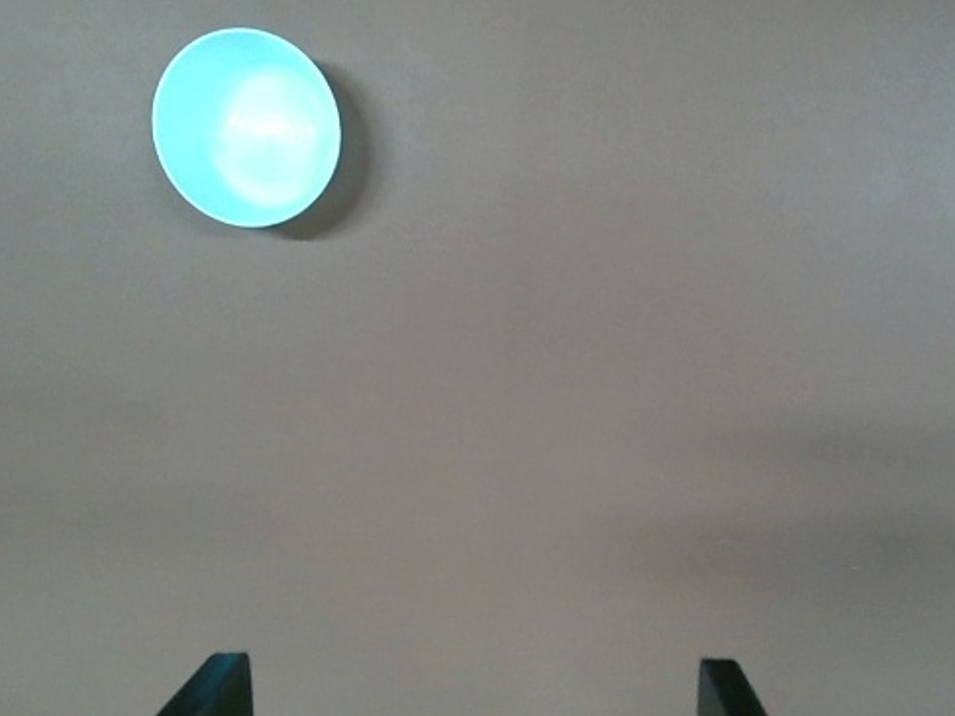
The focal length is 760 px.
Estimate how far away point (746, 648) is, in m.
0.59
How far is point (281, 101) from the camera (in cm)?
50.8
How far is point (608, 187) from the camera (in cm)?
52.1
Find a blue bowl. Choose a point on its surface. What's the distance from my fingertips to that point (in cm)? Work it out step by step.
Where the fingertips would meet: at (482, 675), depth ≈ 16.4 cm
Blue bowl: at (246, 120), depth ≈ 51.2 cm
Ahead = object depth - fingertip depth = 51.2 - 16.4 = 34.8 cm
Right of the fingertips ≈ -18.4 cm
Down from the fingertips ≈ -24.9 cm
Distance = sqrt(ahead^2 + right^2 + down^2) = sqrt(34.8^2 + (-18.4)^2 + (-24.9)^2) = 46.6 cm
